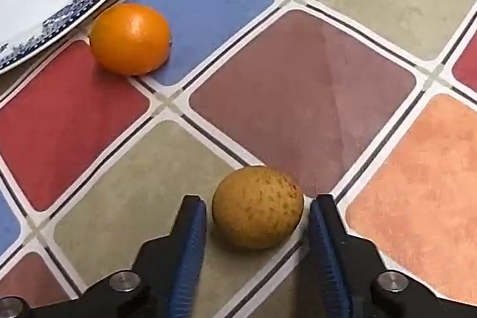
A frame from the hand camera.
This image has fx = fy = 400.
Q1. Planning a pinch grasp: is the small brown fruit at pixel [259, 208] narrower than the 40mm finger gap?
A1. Yep

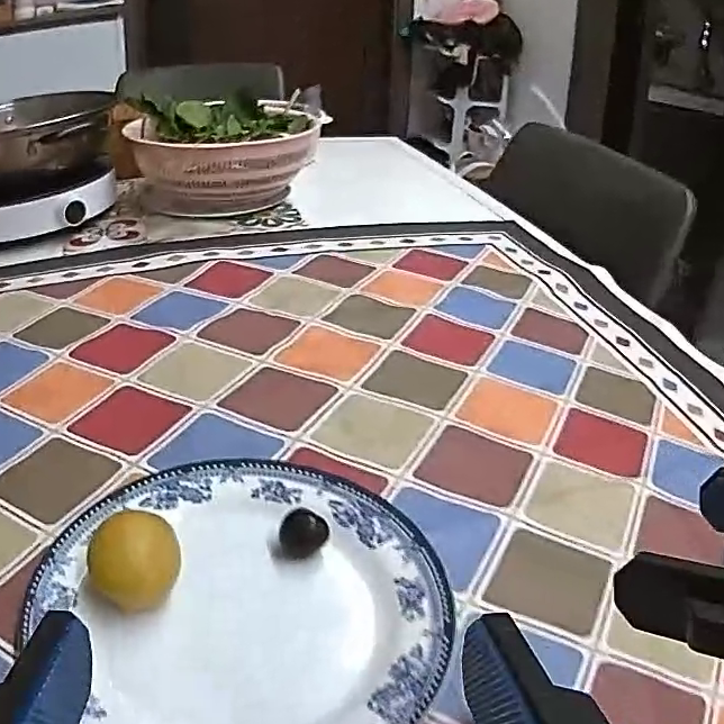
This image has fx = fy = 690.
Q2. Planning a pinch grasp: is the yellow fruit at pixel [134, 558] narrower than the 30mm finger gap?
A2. Nope

